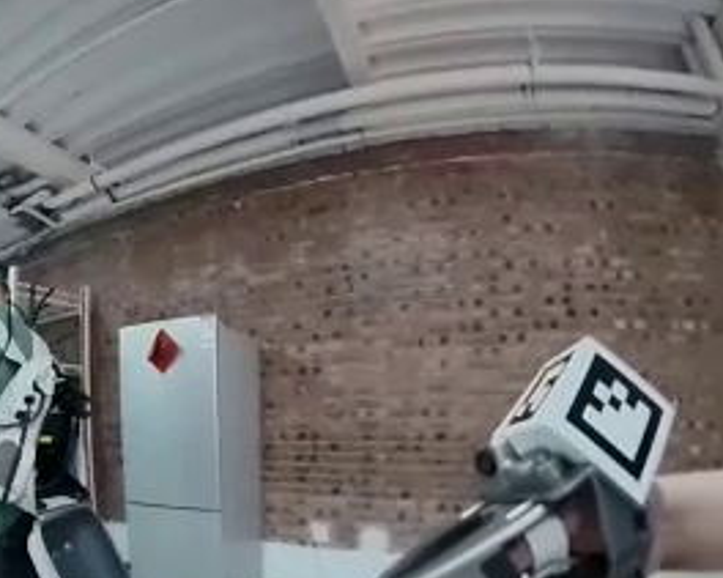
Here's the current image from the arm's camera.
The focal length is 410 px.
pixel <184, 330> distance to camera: 165 cm
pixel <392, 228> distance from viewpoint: 224 cm
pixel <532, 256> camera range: 209 cm
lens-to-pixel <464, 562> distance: 16 cm
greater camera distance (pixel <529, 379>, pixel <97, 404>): pixel <97, 404>
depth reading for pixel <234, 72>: 221 cm
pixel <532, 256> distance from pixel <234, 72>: 176 cm
